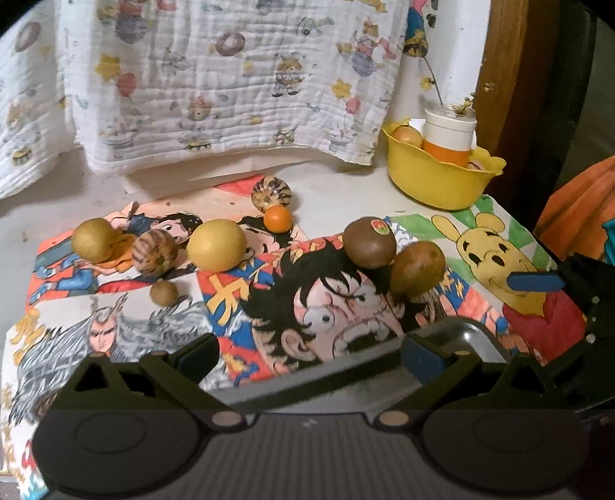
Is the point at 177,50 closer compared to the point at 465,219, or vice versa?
the point at 177,50

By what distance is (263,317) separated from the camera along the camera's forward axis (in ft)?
0.854

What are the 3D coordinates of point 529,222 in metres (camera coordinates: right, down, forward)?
(0.576, -0.115, 0.582)

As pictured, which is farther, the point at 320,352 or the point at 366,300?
the point at 366,300

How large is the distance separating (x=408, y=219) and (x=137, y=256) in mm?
359

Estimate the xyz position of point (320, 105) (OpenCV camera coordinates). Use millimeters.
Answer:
(14, -223, 352)

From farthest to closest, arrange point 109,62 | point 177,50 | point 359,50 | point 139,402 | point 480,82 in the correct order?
point 480,82 > point 359,50 > point 177,50 > point 109,62 > point 139,402

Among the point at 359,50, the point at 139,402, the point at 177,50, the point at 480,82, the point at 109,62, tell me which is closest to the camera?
the point at 139,402

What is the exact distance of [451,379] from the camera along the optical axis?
0.075m

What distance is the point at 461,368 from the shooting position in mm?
81

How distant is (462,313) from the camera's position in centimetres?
27.0

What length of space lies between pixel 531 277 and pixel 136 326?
35.7cm

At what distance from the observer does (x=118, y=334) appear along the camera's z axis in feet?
0.701

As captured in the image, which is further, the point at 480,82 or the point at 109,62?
the point at 480,82

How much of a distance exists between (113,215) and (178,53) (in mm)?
239

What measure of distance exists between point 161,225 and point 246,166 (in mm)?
147

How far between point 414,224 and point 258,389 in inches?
12.28

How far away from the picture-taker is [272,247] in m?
0.332

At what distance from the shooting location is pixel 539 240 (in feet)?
1.861

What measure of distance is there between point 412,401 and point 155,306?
0.854 ft

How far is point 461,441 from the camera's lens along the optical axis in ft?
0.151

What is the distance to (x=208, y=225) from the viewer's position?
0.273 metres

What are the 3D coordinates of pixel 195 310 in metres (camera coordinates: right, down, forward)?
(-0.111, 0.043, 0.257)
